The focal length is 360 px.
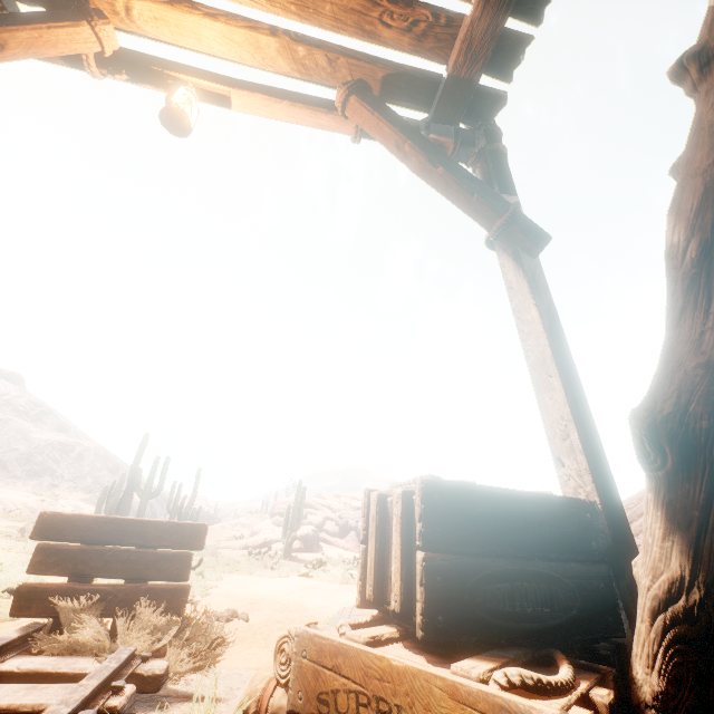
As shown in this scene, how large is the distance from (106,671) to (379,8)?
461 cm

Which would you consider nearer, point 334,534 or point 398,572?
point 398,572

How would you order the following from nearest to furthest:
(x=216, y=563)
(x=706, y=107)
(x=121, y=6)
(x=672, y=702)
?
1. (x=672, y=702)
2. (x=706, y=107)
3. (x=121, y=6)
4. (x=216, y=563)

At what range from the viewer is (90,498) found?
39.7 metres

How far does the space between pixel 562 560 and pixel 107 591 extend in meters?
2.93

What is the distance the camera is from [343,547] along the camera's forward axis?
26.1 m

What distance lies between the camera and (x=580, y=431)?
212 cm

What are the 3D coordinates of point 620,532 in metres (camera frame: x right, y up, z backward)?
(1.41, -0.94, -1.90)

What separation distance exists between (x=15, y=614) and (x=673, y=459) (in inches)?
150

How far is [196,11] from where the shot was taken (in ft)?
9.36

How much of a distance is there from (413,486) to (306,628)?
0.76 meters

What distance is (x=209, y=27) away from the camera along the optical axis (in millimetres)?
2926

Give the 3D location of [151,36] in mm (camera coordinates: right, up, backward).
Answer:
(-1738, 2708, -3014)

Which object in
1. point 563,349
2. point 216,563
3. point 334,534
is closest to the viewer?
point 563,349

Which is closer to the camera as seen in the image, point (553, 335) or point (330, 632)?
point (330, 632)

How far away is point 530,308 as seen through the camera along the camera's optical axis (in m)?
2.53

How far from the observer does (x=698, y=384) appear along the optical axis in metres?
1.22

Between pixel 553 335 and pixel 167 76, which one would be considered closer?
pixel 553 335

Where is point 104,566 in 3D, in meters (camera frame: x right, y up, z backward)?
(-1.82, -1.50, -2.57)

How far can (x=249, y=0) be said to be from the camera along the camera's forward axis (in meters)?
2.77

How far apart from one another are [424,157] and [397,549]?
9.09 ft

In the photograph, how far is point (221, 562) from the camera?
39.5ft

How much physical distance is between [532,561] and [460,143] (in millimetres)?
3347
